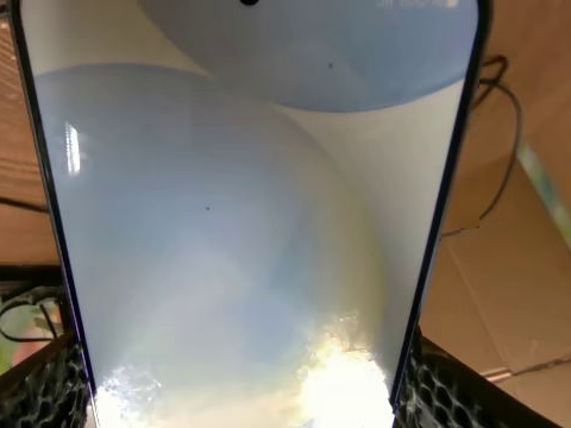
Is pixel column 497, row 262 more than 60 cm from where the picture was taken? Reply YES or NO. YES.
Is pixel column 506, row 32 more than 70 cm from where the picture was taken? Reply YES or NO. NO.
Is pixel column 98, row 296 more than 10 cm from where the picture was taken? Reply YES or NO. NO.
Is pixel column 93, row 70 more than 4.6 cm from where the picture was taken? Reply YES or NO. YES.
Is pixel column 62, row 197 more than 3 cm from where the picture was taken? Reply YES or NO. YES.
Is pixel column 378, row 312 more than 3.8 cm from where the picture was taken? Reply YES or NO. YES.
